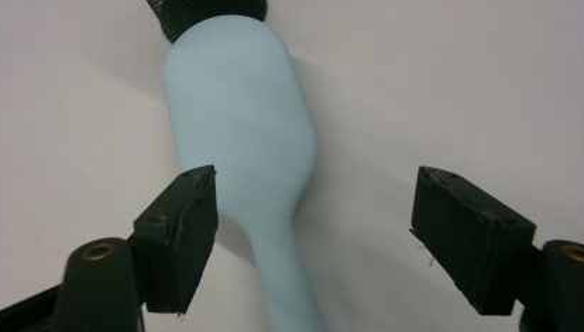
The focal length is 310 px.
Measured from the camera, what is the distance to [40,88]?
0.22m

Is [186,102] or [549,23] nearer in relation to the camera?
[186,102]

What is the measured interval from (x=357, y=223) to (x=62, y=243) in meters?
0.17

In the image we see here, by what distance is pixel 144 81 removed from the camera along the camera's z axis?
0.22 meters

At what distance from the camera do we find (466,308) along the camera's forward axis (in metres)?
0.15

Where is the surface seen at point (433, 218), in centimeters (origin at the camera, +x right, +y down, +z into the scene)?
(4.1, 1.5, 8.8)

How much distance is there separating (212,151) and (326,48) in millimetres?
120

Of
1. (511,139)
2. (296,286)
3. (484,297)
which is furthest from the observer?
(511,139)

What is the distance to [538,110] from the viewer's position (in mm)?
189

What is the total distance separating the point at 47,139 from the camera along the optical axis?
20.4cm

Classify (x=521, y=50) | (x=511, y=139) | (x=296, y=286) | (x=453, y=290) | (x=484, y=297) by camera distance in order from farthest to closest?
(x=521, y=50) > (x=511, y=139) > (x=453, y=290) > (x=296, y=286) > (x=484, y=297)

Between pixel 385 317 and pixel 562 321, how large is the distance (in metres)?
0.11

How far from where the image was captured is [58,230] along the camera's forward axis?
17.9cm

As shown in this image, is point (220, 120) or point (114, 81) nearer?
point (220, 120)

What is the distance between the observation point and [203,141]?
152mm

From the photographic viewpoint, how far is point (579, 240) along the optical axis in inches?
6.30

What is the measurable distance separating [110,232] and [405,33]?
233 millimetres

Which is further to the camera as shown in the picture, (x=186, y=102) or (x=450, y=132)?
(x=450, y=132)

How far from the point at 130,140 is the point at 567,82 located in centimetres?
28.4

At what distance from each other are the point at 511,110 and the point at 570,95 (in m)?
0.04

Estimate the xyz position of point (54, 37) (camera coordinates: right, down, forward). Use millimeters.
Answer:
(-189, -102, 240)

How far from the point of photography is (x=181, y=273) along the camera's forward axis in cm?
6.7

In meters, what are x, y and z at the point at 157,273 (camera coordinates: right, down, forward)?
(-0.029, 0.023, 0.065)
